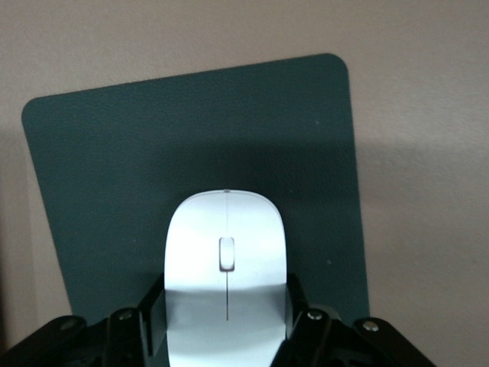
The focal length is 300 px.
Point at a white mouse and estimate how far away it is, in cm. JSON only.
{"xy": [226, 259], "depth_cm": 13.6}
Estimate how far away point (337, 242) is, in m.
0.154
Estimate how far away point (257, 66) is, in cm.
14.1
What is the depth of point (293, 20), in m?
0.139
